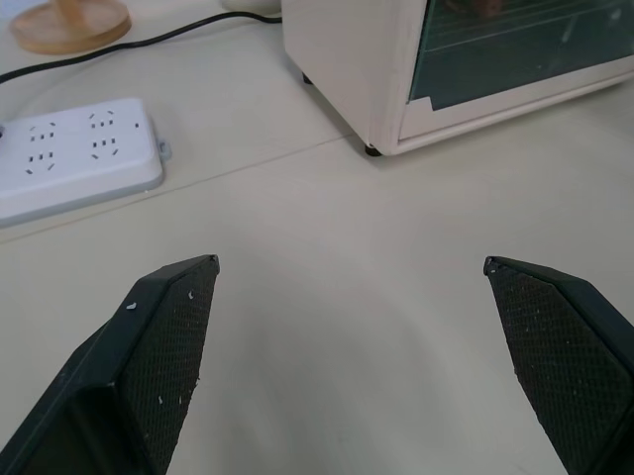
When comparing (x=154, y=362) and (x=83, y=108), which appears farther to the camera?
(x=83, y=108)

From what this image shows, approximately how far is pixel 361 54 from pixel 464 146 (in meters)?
0.119

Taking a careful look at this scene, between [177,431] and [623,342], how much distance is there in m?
0.079

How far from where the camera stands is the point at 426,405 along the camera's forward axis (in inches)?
7.24

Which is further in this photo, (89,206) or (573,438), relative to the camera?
(89,206)

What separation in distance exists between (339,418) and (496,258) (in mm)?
121

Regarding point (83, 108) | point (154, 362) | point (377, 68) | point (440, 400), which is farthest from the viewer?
point (83, 108)

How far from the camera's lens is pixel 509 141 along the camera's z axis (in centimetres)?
31.9

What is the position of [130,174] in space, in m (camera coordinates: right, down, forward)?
(-0.136, -0.047, 0.281)

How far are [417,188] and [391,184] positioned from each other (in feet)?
0.062

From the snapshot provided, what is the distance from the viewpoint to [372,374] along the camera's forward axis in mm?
196

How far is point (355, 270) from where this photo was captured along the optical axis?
0.783ft

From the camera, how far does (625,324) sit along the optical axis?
0.215 feet

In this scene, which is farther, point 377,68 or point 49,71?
point 49,71

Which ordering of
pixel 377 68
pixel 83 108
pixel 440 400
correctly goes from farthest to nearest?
1. pixel 83 108
2. pixel 377 68
3. pixel 440 400

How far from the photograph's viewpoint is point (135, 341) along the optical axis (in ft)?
0.203

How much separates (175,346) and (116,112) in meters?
0.299

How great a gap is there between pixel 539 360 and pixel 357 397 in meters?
0.124

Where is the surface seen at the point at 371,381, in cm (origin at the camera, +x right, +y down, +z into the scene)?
(2.7, 7.1, 19.4)

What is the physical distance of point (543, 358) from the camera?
0.078 m

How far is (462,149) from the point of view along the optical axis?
1.023 feet

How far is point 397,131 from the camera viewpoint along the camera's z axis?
0.277 metres

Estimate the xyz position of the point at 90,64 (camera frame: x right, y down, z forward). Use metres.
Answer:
(-0.239, -0.185, 0.405)
